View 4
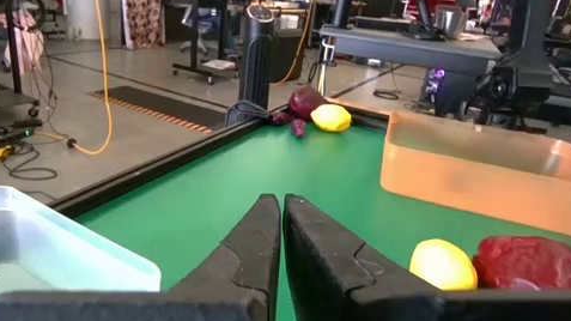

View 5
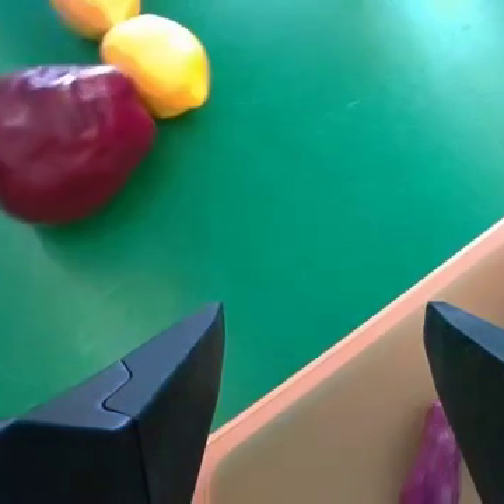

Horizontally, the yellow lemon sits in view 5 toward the left.
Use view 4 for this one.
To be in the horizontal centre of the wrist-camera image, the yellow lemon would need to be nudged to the left.
